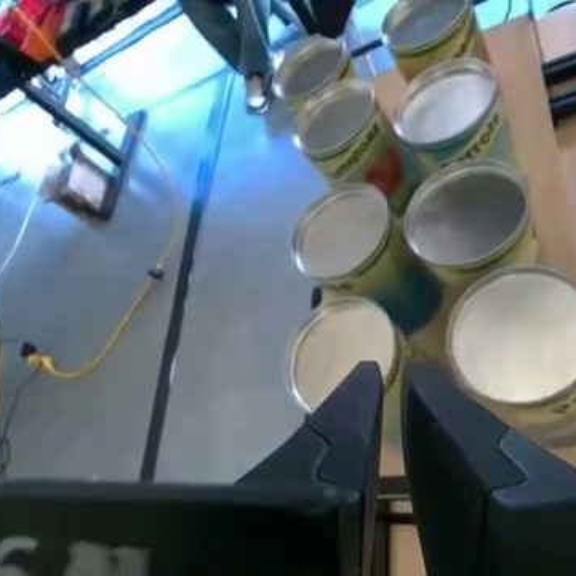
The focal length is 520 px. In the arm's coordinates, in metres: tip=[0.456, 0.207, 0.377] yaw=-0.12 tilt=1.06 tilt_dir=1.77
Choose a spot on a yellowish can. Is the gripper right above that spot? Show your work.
Yellowish can: at (522, 341)
Going straight down, the gripper lands: right of the picture
Offset right in the picture ≈ 0.011 m (measured in the arm's xy plane; from this camera angle, the point appears left of the landing spot)
Offset up in the picture ≈ 0.073 m
Picture right, in the arm's axes = (cos(yaw), sin(yaw)) = (cos(-0.12), sin(-0.12)) = (0.993, -0.120)
Picture up, in the arm's axes = (-sin(yaw), cos(yaw)) = (0.120, 0.993)
Move = offset right * picture right + offset up * picture up = 0.011 * (0.993, -0.120) + 0.073 * (0.120, 0.993) = (0.020, 0.071) m
New position = tip + move = (0.456, 0.207) + (0.020, 0.071) = (0.476, 0.278) m
Length of the move = sqrt(0.020^2 + 0.071^2) = 0.074 m
Lined up (within 0.02 m)? 0.074 >= 0.02, so no
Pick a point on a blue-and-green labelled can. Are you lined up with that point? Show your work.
Blue-and-green labelled can: at (469, 224)
Going straight down, the gripper lands: right of the picture
Offset right in the picture ≈ 0.000 m
Offset up in the picture ≈ 0.144 m
Picture right, in the arm's axes = (cos(yaw), sin(yaw)) = (cos(-0.12), sin(-0.12)) = (0.993, -0.120)
Picture up, in the arm's axes = (-sin(yaw), cos(yaw)) = (0.120, 0.993)
Move = offset right * picture right + offset up * picture up = 0.000 * (0.993, -0.120) + 0.144 * (0.120, 0.993) = (0.017, 0.143) m
New position = tip + move = (0.456, 0.207) + (0.017, 0.143) = (0.473, 0.350) m
Length of the move = sqrt(0.017^2 + 0.143^2) = 0.144 m
Lined up (within 0.02 m)? 0.144 >= 0.02, so no
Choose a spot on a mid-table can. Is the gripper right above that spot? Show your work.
Mid-table can: at (452, 125)
Going straight down, the gripper lands: right of the picture
Offset right in the picture ≈ 0.003 m
Offset up in the picture ≈ 0.218 m
Picture right, in the arm's axes = (cos(yaw), sin(yaw)) = (cos(-0.12), sin(-0.12)) = (0.993, -0.120)
Picture up, in the arm's axes = (-sin(yaw), cos(yaw)) = (0.120, 0.993)
Move = offset right * picture right + offset up * picture up = 0.003 * (0.993, -0.120) + 0.218 * (0.120, 0.993) = (0.029, 0.216) m
New position = tip + move = (0.456, 0.207) + (0.029, 0.216) = (0.485, 0.423) m
Length of the move = sqrt(0.029^2 + 0.216^2) = 0.218 m
Lined up (within 0.02 m)? 0.218 >= 0.02, so no
